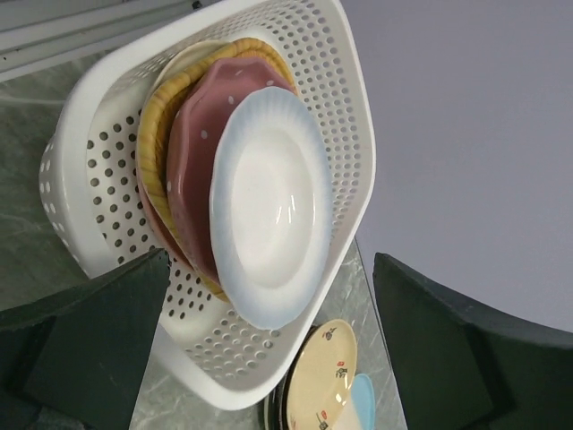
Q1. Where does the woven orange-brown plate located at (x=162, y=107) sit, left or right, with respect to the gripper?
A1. left

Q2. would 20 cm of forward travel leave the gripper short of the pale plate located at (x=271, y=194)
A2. no

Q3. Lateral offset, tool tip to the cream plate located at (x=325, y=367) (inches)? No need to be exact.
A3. 2 in right

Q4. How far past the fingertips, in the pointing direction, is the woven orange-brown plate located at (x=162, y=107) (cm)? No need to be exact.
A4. approx. 11 cm

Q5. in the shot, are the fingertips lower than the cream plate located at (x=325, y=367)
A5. no

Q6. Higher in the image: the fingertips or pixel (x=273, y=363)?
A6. the fingertips

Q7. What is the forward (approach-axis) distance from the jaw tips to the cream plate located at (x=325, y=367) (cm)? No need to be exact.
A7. approx. 6 cm

